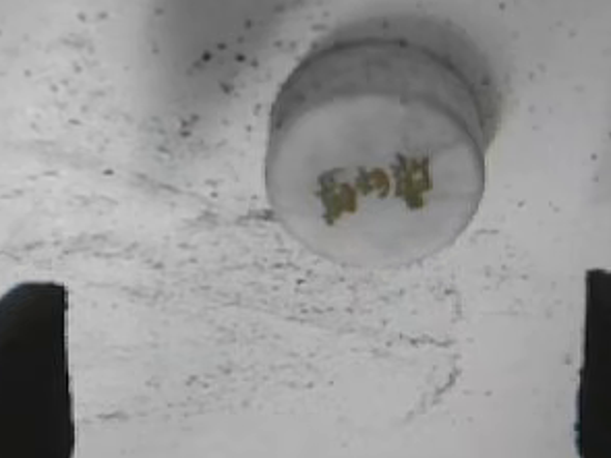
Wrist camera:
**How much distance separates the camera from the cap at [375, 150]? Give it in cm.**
Maybe 12.7 cm.

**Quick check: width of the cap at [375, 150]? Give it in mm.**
Around 28 mm, I'd say.

